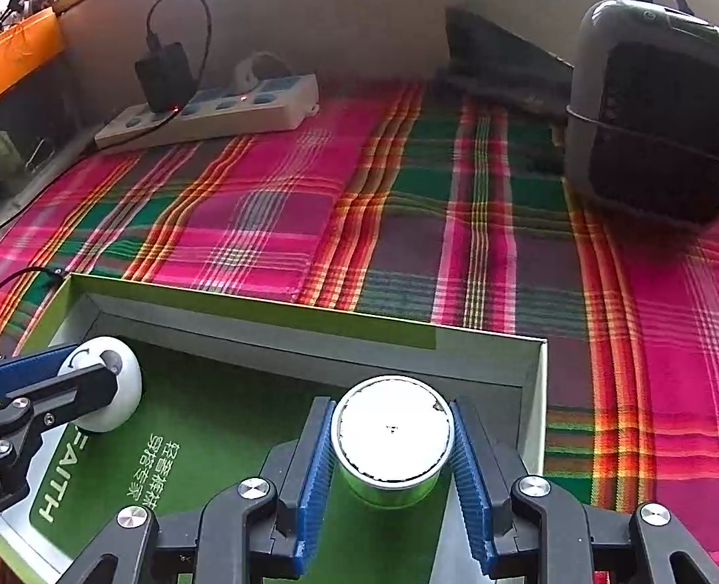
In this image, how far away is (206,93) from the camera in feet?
1.217

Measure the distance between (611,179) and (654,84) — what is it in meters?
0.064

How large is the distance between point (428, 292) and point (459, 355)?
0.059 m

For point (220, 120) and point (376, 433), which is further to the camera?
point (220, 120)

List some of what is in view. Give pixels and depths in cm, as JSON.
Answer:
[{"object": "green can", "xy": [394, 443], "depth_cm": 10.3}]

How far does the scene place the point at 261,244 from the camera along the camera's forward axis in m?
0.234

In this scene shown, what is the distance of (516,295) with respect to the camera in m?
0.188

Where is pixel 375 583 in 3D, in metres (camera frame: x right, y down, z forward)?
(0.004, 0.098, 0.113)

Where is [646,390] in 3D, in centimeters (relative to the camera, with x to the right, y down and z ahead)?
(12.5, 4.2, 14.3)

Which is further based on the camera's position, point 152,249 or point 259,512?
point 152,249

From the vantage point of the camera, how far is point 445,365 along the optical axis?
0.148 meters

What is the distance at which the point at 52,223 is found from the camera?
311mm

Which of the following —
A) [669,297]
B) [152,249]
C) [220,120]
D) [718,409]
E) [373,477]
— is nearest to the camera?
[373,477]

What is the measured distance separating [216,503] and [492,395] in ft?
0.366

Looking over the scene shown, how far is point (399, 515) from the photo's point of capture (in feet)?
0.420

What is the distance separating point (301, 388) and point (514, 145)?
0.234 meters

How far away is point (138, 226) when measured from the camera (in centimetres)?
26.8

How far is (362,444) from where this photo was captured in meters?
0.104
